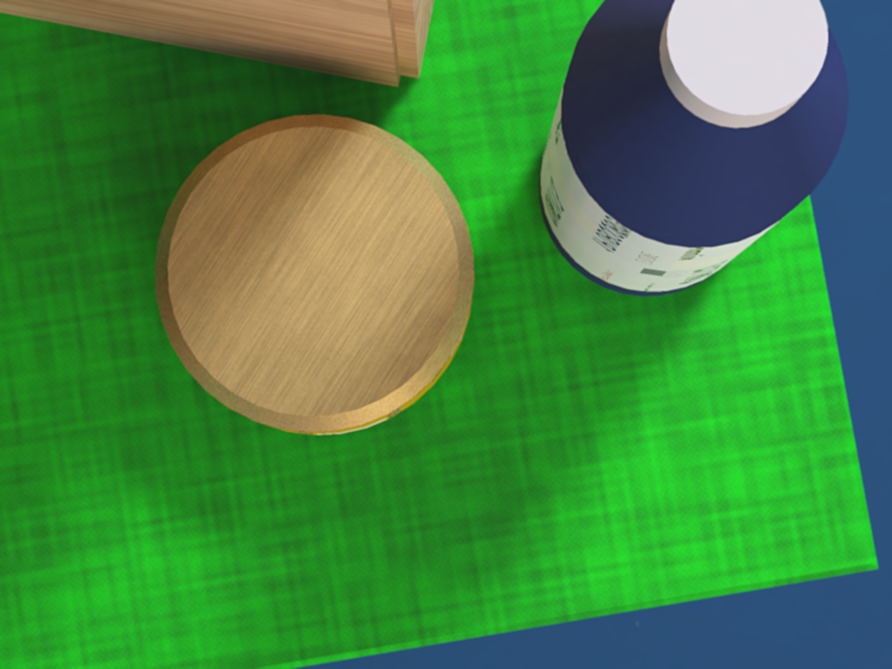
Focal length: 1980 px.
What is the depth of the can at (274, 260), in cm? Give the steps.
Physical size ≈ 8.5 cm
Opposite edges: (163, 223), (466, 324)
Size in pixels = sqrt((466 - 163)^2 + (324 - 223)^2) = 319 px
Distance from the camera = focal length * physical size / size in pixels = 1980 * 8.5 / 319 = 52.8 cm
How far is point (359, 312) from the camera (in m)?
0.52
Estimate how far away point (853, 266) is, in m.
1.29
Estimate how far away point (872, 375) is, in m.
1.28
